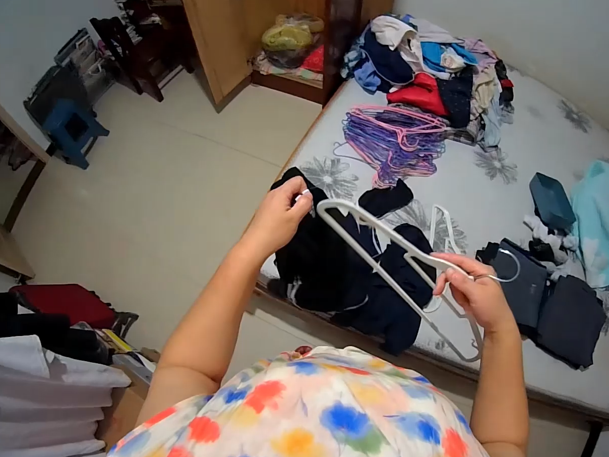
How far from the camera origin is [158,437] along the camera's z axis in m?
0.20

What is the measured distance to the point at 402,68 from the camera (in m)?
1.15

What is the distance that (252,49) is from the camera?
1783 millimetres

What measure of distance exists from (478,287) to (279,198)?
0.973 feet

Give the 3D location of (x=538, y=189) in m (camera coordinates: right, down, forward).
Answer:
(0.994, -0.186, 1.048)

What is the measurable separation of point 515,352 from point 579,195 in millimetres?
1188

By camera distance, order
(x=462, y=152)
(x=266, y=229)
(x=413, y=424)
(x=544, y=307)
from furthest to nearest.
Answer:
(x=462, y=152) > (x=544, y=307) > (x=266, y=229) > (x=413, y=424)

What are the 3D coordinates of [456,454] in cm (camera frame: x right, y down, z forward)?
(14.1, 22.2, 21.5)

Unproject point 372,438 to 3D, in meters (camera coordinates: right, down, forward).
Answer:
(0.056, 0.192, 0.230)

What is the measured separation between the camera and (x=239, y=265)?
40.4 cm

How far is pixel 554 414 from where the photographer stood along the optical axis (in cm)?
89.3

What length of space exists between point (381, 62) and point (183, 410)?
1372mm

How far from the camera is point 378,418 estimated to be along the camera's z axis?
0.855 feet

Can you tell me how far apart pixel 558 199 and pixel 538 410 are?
3.208ft

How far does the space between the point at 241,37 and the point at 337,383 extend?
186.1cm

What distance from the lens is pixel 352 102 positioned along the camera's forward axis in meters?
1.30

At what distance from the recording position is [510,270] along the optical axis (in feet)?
2.85

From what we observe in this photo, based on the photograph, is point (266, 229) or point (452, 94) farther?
point (452, 94)

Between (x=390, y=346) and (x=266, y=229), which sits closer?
(x=266, y=229)

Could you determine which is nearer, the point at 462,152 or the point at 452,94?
the point at 452,94

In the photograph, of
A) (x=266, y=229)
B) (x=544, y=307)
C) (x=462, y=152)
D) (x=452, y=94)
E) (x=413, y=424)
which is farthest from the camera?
(x=462, y=152)

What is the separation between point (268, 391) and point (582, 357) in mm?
1191

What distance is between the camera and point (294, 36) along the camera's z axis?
1.69 metres
